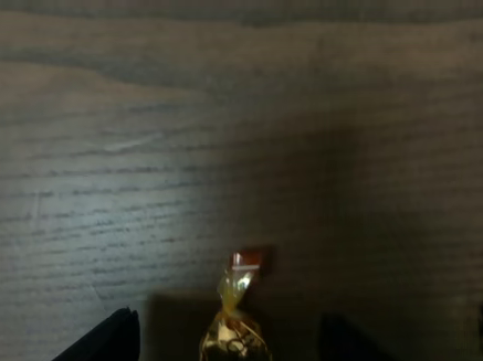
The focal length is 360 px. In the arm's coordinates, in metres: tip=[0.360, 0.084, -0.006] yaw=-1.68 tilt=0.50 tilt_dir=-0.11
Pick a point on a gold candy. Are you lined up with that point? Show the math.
Gold candy: pixel (235, 352)
Spot straight below the gripper: (234, 311)
Gap right in the picture ≈ 0.001 m
Gap up in the picture ≈ -0.010 m
Picture right, in the arm's axes = (cos(yaw), sin(yaw)) = (cos(-1.68), sin(-1.68)) = (-0.109, -0.994)
Picture up, in the arm's axes = (-sin(yaw), cos(yaw)) = (0.994, -0.109)
Move = gap right × picture right + gap up × picture up = 0.001 × (-0.109, -0.994) + (-0.010) × (0.994, -0.109) = (-0.010, 0.000) m
New position = tip + move = (0.360, 0.084) + (-0.010, 0.000) = (0.350, 0.084) m
Distance to move = √((-0.010)² + 0.000²) = 0.010 m
Lined up (within 0.02 m)? 0.010 < 0.02, so yes
